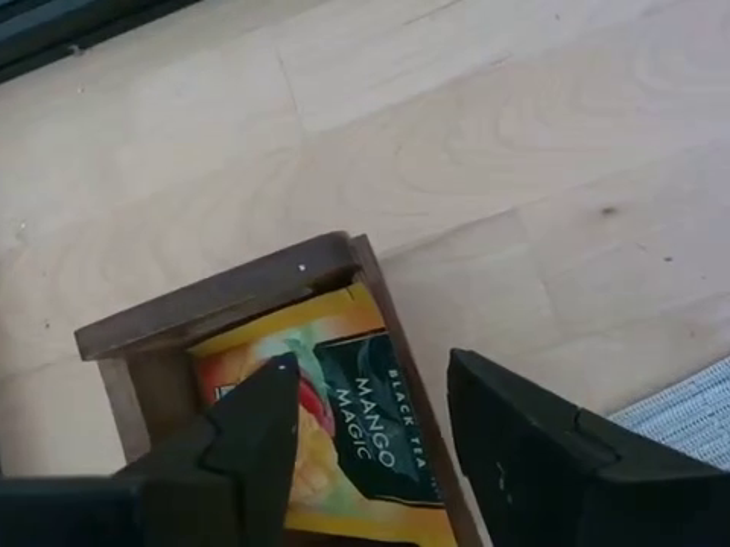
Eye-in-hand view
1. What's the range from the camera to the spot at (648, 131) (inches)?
About 6.3 in.
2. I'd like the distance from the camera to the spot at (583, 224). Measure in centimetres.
Somewhere near 15.9 cm.
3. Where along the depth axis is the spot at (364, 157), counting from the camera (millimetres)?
The spot at (364, 157) sits about 165 mm away.
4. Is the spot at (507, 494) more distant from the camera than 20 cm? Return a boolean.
False
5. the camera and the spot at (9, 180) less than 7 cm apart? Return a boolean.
False
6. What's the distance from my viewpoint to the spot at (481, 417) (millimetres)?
I'd estimate 89 mm.
